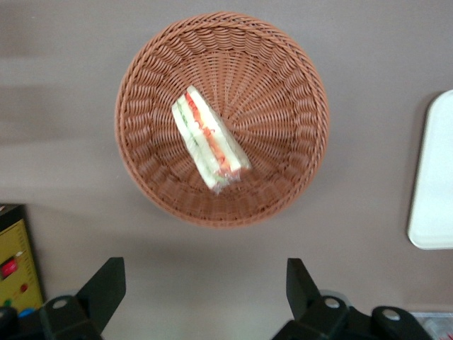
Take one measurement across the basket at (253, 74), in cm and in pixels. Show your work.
Physical size ≈ 28.8 cm
Opposite edges: (115, 119), (328, 119)
Size in the image = 328 − 115 = 213 px
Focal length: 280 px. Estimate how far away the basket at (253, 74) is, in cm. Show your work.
Depth = focal length × physical size / size in the image = 280 × 28.8 / 213 = 37.9 cm
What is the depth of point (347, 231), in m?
0.477
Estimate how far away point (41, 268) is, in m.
0.513
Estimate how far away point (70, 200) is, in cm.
47.1
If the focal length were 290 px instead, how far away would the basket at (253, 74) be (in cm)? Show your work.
Depth = focal length × physical size / size in the image = 290 × 28.8 / 213 = 39.2 cm
